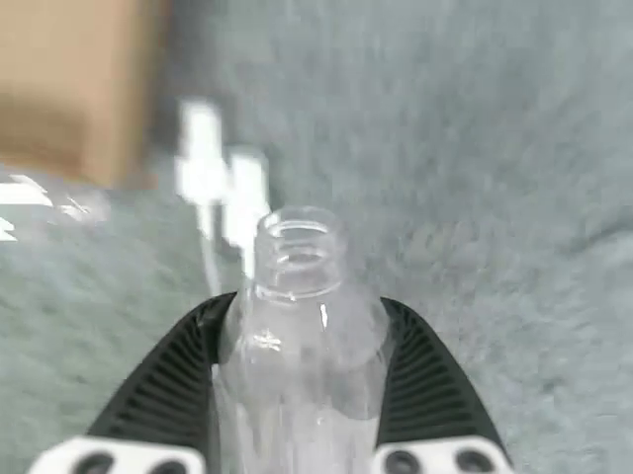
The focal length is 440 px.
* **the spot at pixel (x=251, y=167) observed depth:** 21.8 cm
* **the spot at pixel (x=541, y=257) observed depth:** 25.1 cm
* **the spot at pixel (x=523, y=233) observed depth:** 24.6 cm
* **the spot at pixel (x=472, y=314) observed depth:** 25.6 cm
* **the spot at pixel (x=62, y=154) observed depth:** 20.6 cm
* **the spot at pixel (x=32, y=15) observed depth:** 19.5 cm
